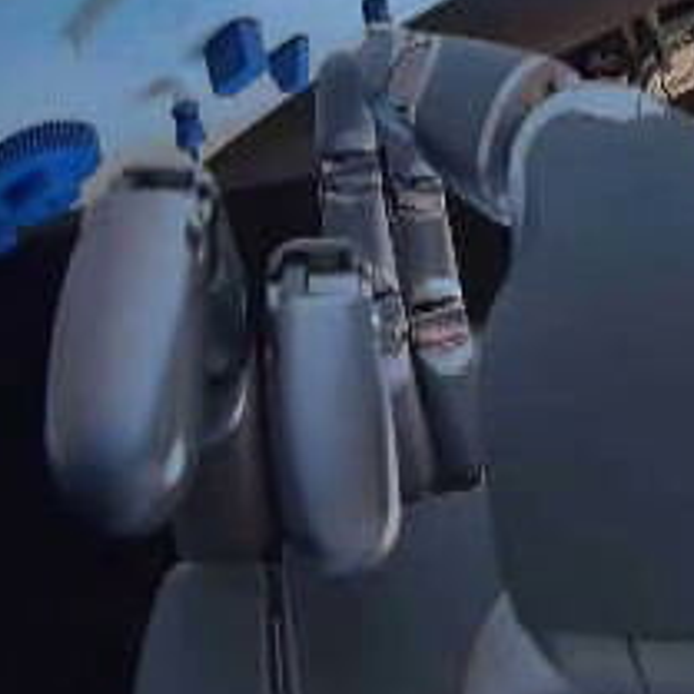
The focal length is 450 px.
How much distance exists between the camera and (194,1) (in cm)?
13.8

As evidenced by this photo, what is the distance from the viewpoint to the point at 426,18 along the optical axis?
237mm

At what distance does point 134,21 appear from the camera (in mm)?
135

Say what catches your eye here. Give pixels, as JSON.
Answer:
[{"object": "gear", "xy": [34, 177]}]

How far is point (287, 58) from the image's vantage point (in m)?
0.192

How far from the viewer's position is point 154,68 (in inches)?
6.66
